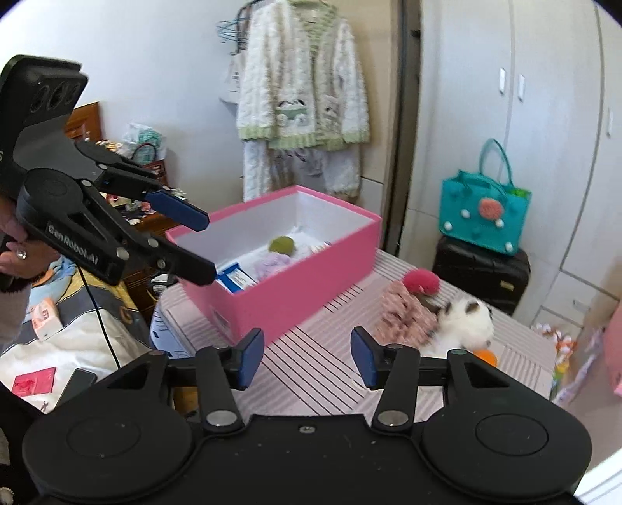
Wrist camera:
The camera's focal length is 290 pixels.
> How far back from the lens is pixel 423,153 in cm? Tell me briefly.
100.8 cm, roughly.
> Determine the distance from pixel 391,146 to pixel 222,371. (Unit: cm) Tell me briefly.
I'd say 135.1 cm.
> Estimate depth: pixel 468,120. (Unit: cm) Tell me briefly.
About 82.7 cm from the camera.
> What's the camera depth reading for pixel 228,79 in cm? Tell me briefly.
Close to 127.3 cm.
